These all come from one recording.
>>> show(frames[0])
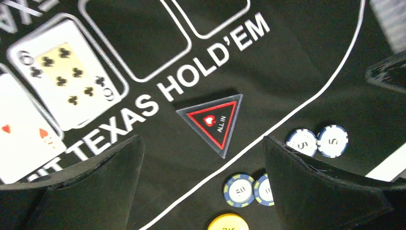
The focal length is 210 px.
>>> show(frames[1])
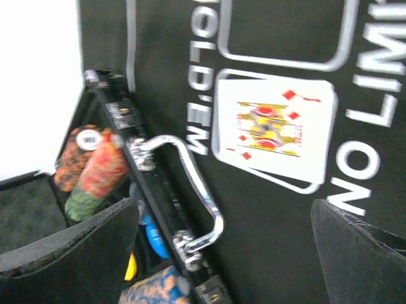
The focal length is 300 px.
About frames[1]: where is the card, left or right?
right
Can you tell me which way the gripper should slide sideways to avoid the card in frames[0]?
right
